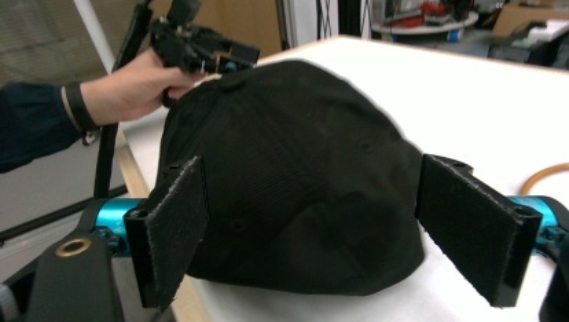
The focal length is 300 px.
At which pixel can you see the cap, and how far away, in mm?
(293, 180), 139 mm

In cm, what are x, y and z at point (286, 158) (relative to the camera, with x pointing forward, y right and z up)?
(14.2, 0.1, 0.1)

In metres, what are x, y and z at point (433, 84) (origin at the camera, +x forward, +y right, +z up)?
(0.417, 0.208, 0.107)

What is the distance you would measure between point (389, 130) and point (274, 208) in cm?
8.3

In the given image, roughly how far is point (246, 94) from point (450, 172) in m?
0.110

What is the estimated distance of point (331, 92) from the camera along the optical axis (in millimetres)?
165

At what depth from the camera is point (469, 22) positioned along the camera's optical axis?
2578 millimetres

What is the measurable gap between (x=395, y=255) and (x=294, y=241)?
57 mm

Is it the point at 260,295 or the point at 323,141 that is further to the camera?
the point at 260,295

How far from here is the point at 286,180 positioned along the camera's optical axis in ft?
0.457

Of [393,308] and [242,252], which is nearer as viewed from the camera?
[242,252]

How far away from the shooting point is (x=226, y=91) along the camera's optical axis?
16.5cm

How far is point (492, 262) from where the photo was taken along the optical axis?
7.2 centimetres

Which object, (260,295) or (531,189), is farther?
(531,189)

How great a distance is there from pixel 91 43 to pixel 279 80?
2.415 metres

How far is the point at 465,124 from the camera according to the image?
0.324 m

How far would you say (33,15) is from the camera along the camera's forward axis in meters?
1.841

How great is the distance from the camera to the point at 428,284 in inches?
7.14
